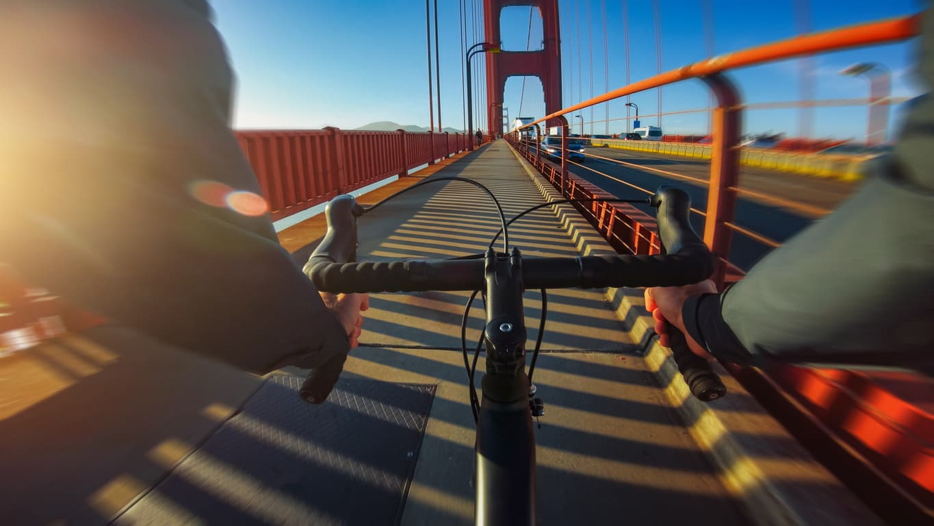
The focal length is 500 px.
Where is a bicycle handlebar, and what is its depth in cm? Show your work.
Location: (536, 277)
Opposite edges: (312, 277), (711, 269)
Size in pixels = √((711 - 312)² + (277 - 269)²) = 399 px
Real size ≈ 43.0 cm
Depth = focal length · real size / size in pixels = 500 · 43.0 / 399 = 53.9 cm
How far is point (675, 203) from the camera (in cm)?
59.9
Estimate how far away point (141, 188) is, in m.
0.404
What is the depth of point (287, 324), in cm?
47.6
